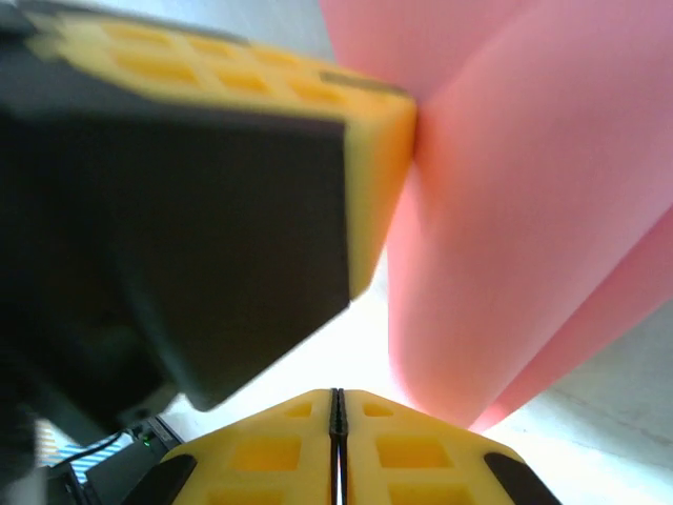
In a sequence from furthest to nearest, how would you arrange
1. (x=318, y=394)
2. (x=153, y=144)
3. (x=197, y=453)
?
(x=318, y=394) → (x=197, y=453) → (x=153, y=144)

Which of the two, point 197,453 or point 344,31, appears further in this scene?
point 344,31

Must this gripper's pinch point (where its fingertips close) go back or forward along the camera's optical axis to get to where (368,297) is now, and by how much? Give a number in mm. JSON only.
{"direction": "forward", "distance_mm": 28}

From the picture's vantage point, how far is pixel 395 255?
0.11 m

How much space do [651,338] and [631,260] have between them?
0.048 feet

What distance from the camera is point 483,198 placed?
84mm

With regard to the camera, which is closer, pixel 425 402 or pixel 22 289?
pixel 22 289

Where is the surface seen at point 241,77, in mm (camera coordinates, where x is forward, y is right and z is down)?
(62, -14, -26)

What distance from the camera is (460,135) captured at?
8.4 cm

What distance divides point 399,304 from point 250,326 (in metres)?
0.06

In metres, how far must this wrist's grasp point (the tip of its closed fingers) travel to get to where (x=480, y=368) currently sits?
0.04

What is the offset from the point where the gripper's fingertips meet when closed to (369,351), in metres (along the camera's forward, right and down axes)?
(0.036, 0.010, -0.004)

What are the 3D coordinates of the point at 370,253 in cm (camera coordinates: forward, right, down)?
(7.2, 0.7, 0.0)

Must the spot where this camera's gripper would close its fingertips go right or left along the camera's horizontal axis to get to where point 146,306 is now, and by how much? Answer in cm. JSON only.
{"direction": "left", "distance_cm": 2.6}

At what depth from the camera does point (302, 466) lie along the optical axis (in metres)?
0.06

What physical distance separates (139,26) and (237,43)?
17 millimetres

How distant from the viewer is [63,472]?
0.33m

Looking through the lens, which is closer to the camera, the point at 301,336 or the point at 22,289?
the point at 22,289

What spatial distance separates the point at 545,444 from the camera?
9.4 centimetres

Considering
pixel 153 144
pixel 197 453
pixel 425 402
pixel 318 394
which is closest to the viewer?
pixel 153 144

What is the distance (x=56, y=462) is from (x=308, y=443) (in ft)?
1.25

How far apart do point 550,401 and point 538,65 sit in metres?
0.07

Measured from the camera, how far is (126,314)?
57 millimetres

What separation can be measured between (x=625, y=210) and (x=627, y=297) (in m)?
0.02

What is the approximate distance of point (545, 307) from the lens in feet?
0.27

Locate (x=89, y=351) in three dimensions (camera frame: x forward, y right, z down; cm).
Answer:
(5.8, -3.4, 1.4)

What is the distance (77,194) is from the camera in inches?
1.62
